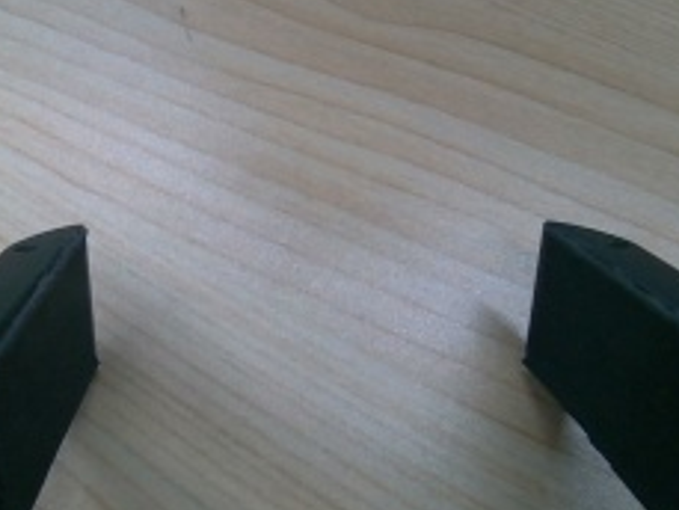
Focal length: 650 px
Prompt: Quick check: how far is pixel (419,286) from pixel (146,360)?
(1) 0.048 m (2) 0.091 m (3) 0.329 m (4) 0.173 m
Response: 1

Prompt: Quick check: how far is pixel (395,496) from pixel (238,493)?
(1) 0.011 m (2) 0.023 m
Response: 2

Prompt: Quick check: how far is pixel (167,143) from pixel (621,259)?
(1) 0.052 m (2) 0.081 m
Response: 2

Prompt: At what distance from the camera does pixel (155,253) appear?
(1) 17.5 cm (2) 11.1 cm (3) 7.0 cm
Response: 2

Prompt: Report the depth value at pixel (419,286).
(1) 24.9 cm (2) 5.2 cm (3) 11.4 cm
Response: 3

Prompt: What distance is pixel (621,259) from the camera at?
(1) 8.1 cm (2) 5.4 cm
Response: 1

